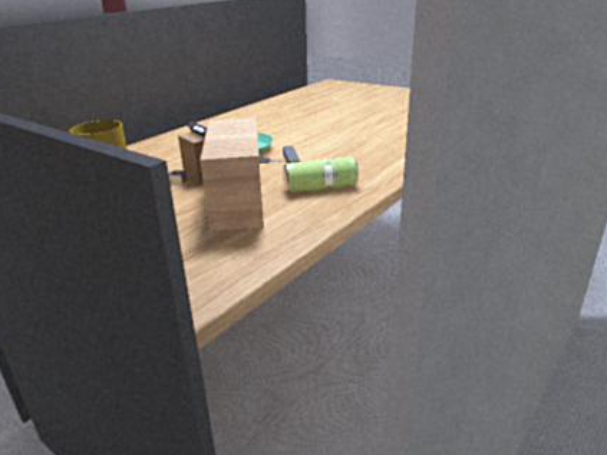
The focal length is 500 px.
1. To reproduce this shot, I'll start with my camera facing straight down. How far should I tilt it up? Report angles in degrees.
62°
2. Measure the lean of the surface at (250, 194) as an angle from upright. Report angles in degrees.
0°
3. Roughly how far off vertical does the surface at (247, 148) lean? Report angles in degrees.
90°
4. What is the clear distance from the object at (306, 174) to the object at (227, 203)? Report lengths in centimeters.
4.1 centimeters
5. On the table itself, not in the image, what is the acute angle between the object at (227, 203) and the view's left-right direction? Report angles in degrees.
84°
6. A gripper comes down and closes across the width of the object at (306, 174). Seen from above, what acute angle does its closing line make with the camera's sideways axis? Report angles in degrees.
79°
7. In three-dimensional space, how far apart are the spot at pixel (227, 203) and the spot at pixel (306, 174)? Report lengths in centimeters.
18.1 centimeters
